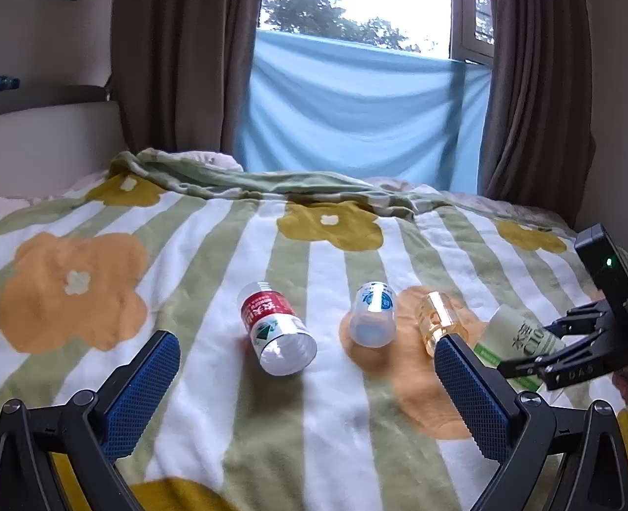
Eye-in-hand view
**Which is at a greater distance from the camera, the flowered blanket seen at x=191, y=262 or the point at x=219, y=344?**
flowered blanket seen at x=191, y=262

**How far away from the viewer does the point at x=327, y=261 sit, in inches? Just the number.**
22.9

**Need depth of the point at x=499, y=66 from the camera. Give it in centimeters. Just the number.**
93.0

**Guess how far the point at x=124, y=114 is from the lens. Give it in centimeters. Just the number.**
91.0

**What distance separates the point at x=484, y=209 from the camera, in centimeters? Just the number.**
87.5

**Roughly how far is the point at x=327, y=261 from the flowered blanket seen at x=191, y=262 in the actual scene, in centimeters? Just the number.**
25.2

